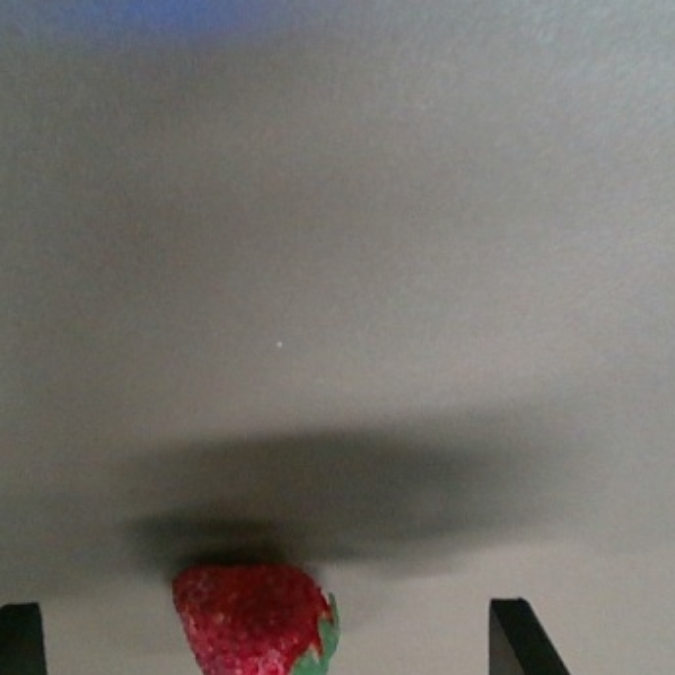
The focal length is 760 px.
**In 3D, how far are the fingertips from the strawberry? Use centimeters. Leave out the unit.**
0.7

